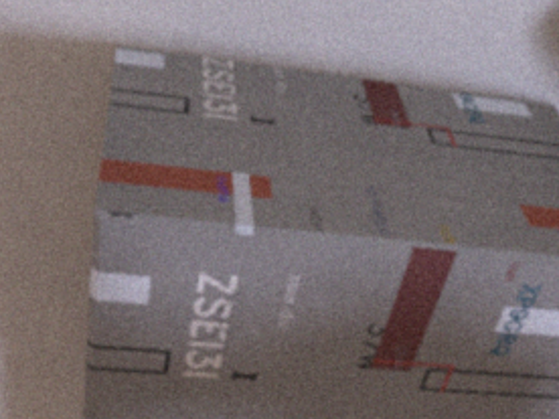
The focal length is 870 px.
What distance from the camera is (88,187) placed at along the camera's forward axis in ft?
0.453

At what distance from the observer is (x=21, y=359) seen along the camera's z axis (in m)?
0.159

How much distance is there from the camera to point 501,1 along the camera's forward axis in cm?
12.5

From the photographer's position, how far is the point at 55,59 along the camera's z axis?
0.125 meters

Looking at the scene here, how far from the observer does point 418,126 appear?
121 millimetres

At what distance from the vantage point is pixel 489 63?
13.1cm

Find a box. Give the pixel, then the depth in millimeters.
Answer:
[323, 355], 107 millimeters
